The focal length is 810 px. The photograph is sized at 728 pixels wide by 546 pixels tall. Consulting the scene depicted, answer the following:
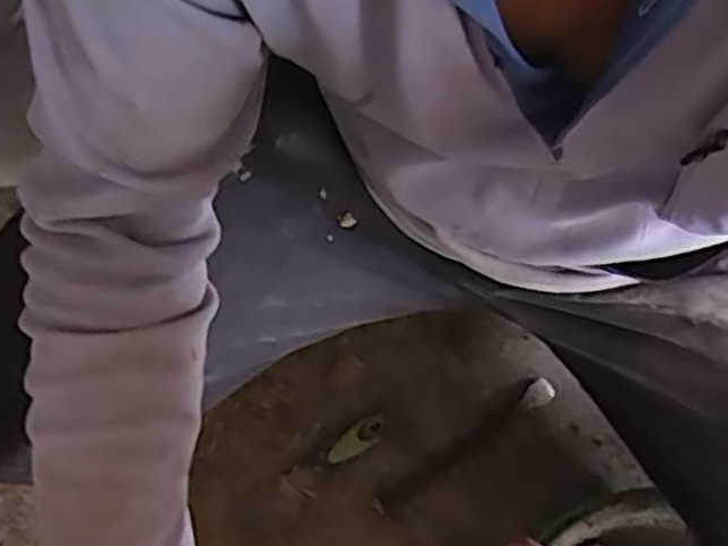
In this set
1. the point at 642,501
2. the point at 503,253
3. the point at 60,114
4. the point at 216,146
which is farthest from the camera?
the point at 642,501

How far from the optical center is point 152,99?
0.327 m

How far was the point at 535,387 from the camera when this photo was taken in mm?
779

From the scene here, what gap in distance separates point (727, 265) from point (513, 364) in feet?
1.103

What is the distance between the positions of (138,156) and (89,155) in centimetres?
2.0

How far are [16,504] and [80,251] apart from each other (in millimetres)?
523

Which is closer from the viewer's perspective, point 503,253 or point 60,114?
point 60,114

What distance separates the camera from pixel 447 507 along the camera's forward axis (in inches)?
29.90

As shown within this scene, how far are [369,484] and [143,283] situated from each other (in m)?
0.446

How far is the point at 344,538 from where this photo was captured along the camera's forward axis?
2.536ft

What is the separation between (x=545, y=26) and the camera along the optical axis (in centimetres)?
29.3

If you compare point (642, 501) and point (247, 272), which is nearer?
point (247, 272)

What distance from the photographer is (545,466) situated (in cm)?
76.9

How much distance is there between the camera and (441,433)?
0.773m

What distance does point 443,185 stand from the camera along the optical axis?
422mm

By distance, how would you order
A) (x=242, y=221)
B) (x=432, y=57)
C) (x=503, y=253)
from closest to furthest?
(x=432, y=57)
(x=503, y=253)
(x=242, y=221)

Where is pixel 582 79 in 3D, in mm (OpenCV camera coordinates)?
(85, -76, 315)

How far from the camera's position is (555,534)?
1.957ft

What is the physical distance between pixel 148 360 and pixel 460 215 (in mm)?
176

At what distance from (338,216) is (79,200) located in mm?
197

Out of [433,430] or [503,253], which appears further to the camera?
[433,430]

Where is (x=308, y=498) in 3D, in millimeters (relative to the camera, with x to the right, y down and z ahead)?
(-52, 212, 758)

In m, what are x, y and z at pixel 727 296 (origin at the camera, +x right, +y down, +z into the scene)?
(0.213, 0.014, 0.473)
